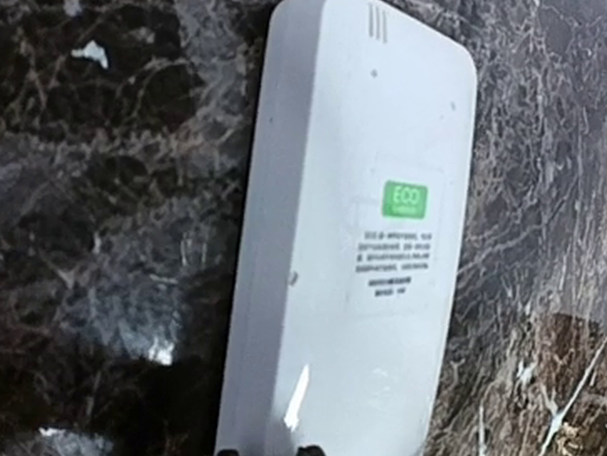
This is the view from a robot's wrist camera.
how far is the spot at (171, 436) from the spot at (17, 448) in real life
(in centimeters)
3.0

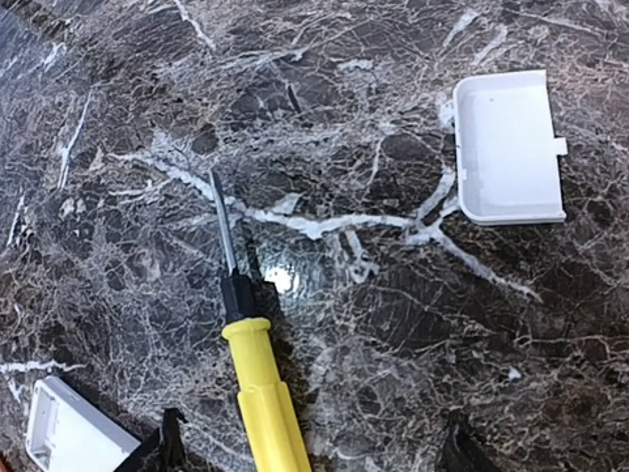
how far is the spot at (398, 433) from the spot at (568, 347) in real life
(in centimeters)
6.5

